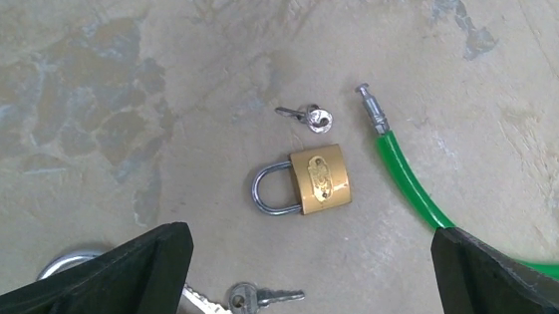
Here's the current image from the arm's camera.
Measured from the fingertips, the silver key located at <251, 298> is 4.5 in away.
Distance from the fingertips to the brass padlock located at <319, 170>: 4.2 in.
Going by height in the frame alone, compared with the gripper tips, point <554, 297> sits lower.
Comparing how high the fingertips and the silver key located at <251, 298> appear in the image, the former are higher.
